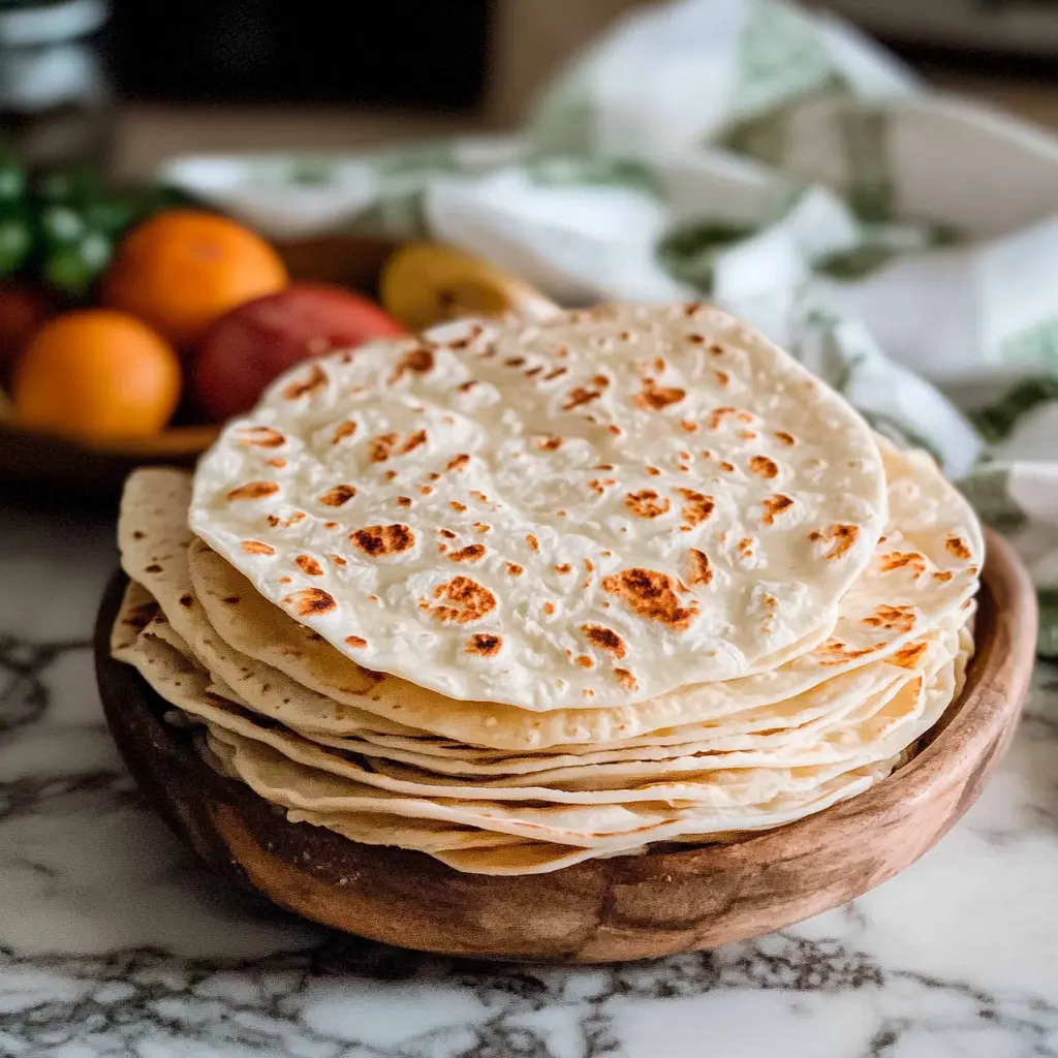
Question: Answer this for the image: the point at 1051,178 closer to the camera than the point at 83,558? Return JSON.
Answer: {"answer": false}

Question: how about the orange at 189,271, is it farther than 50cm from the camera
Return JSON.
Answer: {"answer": true}

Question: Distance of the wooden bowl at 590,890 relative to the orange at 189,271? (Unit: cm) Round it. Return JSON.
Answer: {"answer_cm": 39}

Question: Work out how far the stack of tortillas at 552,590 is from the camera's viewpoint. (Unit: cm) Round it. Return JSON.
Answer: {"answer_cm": 54}

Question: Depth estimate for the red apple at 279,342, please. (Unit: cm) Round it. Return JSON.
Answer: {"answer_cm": 75}

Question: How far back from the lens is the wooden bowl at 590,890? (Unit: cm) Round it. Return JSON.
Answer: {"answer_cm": 50}

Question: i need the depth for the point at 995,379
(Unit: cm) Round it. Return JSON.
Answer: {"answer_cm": 77}

